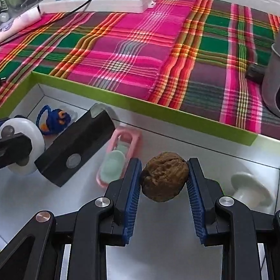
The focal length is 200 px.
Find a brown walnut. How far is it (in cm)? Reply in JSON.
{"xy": [165, 180], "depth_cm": 10.0}
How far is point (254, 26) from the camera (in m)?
0.275
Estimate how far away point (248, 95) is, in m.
0.177
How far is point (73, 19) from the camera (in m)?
0.296
